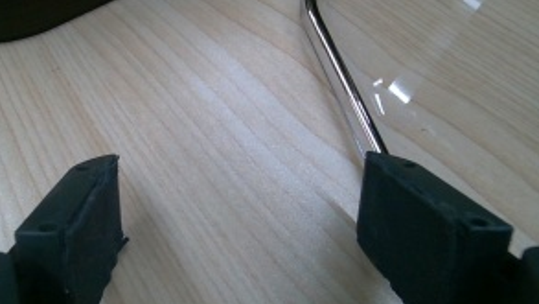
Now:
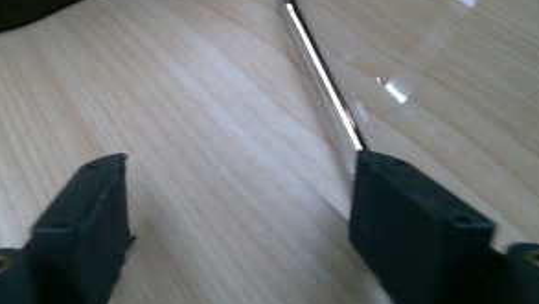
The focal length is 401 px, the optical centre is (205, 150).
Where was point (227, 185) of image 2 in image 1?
[250, 207]
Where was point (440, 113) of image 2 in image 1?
[471, 133]
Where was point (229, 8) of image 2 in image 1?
[249, 18]
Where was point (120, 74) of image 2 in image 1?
[138, 87]
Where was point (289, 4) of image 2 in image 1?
[313, 15]
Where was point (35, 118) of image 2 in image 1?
[51, 133]
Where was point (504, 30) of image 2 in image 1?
[536, 46]
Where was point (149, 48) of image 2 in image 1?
[168, 60]
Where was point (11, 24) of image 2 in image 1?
[25, 33]
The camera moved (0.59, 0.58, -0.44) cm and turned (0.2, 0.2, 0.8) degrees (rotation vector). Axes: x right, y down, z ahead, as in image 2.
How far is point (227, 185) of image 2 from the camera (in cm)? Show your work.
Same point in image 1: (250, 207)
Lens distortion: small
Corrected for the turn = (250, 207) rotated by (-0.2, -0.2, -0.8) degrees = (249, 208)
Shift in y = 208 - 185 = 23 px
Pixels from centre = 208 - 150 = 58 px
Depth = (focal length * move down - pixels from centre * move ahead) / shift = (401 * 0.58 - 58 * (-0.44)) / 23 = (232.58 - (-25.52)) / 23 = 258.1 / 23 = 11.2 cm
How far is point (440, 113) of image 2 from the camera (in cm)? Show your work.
Same point in image 1: (471, 133)
Lens distortion: small
Corrected for the turn = (471, 133) rotated by (-0.2, -0.2, -0.8) degrees = (469, 131)
Shift in x = 469 - 440 = 29 px
Pixels from centre = 469 - 205 = 264 px
Depth = (focal length * move right - pixels from centre * move ahead) / shift = (401 * 0.59 - 264 * (-0.44)) / 29 = (236.59 - (-116.16)) / 29 = 352.75 / 29 = 12.2 cm
